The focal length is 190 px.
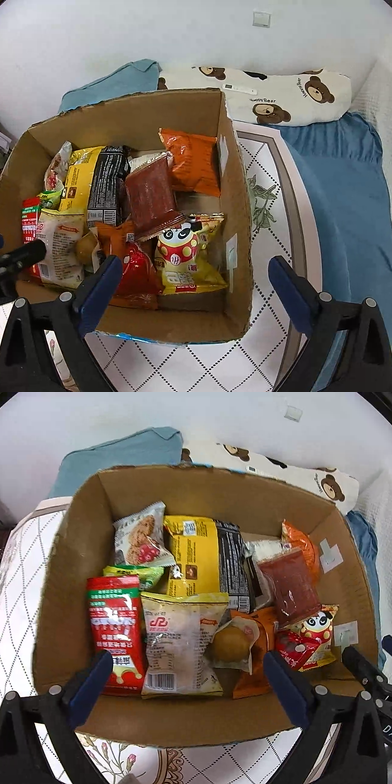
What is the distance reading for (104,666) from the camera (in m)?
0.089

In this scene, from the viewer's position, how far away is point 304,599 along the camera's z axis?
196 mm

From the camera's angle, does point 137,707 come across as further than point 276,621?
No

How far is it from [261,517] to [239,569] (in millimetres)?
95

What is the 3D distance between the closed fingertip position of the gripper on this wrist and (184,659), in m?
0.039

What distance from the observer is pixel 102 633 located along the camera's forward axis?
170 mm

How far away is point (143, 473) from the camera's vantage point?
0.175m

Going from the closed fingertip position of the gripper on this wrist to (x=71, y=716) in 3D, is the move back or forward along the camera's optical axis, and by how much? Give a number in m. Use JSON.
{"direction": "back", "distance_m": 0.080}

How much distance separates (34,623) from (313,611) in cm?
38.6

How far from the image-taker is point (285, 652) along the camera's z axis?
173mm

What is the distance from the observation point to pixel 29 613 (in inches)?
7.78

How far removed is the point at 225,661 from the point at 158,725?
0.332 ft

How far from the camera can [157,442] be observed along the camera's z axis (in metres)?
0.673

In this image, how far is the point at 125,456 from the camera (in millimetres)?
687

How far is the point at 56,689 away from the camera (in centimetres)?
5.7

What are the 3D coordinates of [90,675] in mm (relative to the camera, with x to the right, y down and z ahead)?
(-52, 43, 73)

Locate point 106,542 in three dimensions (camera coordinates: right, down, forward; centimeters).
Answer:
(-11.7, -6.1, 21.9)

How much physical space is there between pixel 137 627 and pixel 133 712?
3.33 inches

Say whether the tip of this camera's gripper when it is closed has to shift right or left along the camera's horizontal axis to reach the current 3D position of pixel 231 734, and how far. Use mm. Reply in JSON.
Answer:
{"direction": "right", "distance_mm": 33}

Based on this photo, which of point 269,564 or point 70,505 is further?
point 269,564

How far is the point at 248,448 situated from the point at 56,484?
105.3 centimetres

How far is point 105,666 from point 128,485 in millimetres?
197

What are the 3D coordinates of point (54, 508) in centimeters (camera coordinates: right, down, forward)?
(-26.8, -15.8, 25.5)

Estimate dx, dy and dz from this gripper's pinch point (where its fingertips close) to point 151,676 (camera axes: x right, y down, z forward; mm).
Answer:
(-36, 46, 34)
